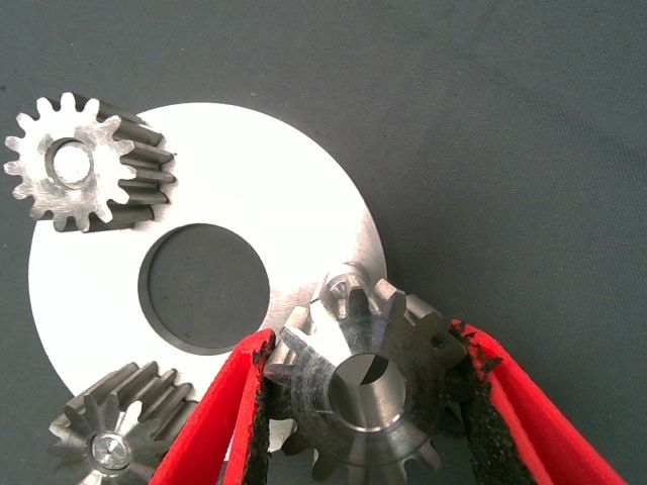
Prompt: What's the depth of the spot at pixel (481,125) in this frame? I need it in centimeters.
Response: approximately 14.5 cm

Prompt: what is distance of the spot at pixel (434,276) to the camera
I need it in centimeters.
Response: approximately 14.9 cm

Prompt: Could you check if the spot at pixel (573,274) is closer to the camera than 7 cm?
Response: no

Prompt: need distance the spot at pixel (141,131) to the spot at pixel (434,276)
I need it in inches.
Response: approximately 4.6 in

